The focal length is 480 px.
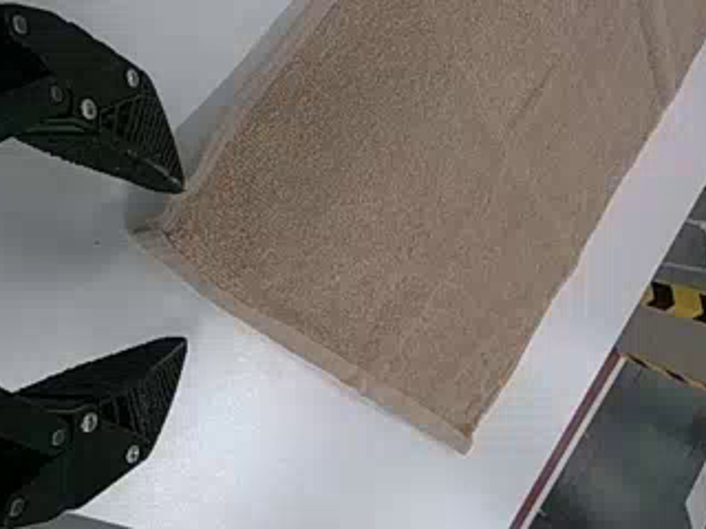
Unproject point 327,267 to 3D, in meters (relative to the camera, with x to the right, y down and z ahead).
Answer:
(-0.014, 0.002, 0.268)

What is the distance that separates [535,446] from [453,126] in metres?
0.367

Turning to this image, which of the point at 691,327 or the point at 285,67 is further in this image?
the point at 691,327

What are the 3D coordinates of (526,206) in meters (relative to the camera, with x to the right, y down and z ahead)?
(0.134, -0.045, 0.369)

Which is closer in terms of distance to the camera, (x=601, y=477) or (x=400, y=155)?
(x=400, y=155)

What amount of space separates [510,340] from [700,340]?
224.3 centimetres

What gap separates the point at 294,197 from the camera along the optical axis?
0.244 meters

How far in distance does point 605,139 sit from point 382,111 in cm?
25.6

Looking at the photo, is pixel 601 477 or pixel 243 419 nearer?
pixel 243 419

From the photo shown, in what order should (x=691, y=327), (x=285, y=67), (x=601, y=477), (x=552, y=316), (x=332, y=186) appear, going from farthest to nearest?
(x=601, y=477)
(x=691, y=327)
(x=552, y=316)
(x=332, y=186)
(x=285, y=67)

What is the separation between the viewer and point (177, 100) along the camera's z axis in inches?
7.91

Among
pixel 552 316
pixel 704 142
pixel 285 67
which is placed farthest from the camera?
pixel 704 142

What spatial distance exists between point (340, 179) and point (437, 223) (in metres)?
0.086

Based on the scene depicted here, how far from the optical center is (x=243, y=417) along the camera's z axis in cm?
26.4

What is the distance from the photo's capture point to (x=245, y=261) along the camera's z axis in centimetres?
23.6

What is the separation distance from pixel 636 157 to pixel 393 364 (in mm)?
332

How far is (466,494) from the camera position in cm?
44.0

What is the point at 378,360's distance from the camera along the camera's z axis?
1.029 feet

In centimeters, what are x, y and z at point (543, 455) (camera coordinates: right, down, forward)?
(21.0, 21.0, 52.3)

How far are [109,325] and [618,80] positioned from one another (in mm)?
428

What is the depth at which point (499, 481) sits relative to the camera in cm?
47.3

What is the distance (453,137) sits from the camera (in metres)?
0.302

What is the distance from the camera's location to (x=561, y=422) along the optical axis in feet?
1.734
